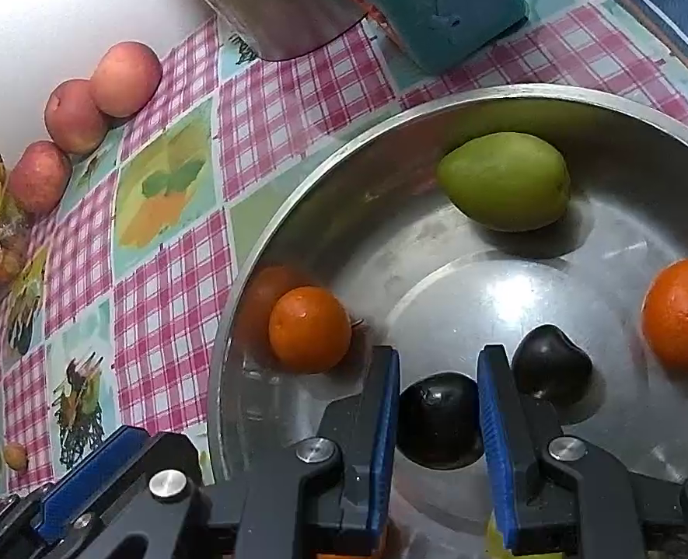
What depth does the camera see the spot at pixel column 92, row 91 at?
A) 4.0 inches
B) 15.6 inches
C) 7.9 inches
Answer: B)
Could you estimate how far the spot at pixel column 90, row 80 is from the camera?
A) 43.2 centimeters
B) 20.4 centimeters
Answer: A)
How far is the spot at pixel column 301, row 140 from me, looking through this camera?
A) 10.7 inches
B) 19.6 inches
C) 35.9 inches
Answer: A)
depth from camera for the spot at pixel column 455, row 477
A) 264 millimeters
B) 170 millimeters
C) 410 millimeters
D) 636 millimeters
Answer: B)
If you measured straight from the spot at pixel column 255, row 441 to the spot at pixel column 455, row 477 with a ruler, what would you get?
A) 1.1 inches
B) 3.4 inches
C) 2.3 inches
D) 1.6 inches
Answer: B)
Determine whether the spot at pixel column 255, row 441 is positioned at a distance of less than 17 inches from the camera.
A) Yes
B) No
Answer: A)
